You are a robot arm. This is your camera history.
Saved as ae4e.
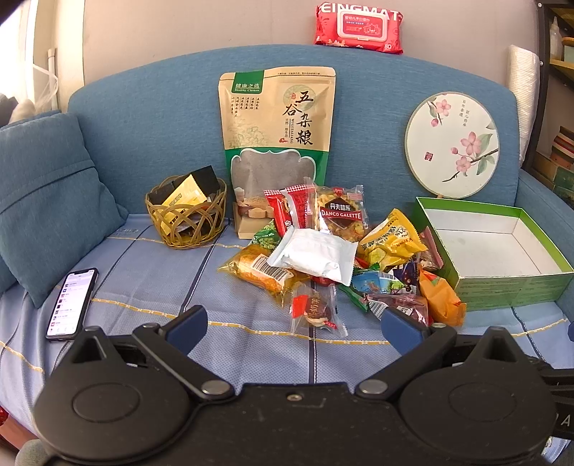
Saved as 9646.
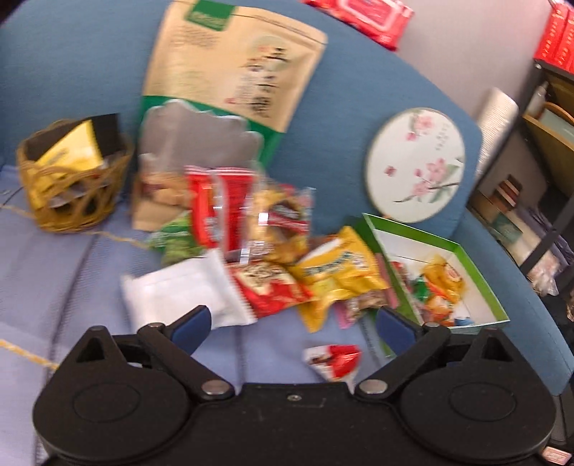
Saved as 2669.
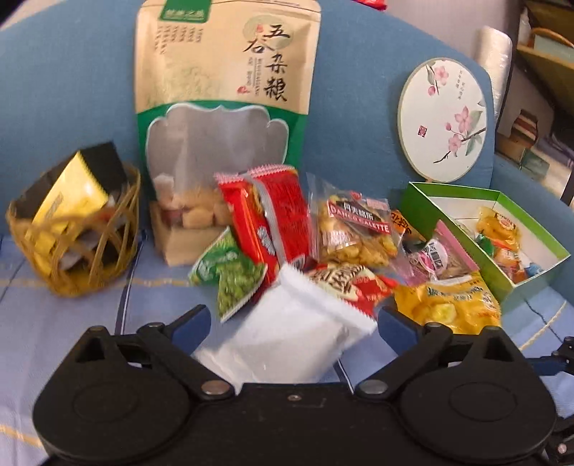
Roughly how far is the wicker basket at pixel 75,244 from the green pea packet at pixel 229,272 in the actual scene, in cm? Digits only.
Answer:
12.6
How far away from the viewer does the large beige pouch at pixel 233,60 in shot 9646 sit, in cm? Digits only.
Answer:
22.6
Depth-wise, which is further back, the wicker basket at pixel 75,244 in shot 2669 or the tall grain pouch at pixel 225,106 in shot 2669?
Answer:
tall grain pouch
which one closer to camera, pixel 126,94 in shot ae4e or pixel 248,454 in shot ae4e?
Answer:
pixel 248,454 in shot ae4e
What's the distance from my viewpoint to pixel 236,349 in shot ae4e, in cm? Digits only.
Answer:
26.5
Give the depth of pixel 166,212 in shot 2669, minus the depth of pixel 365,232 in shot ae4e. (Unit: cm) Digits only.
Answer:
-19.3
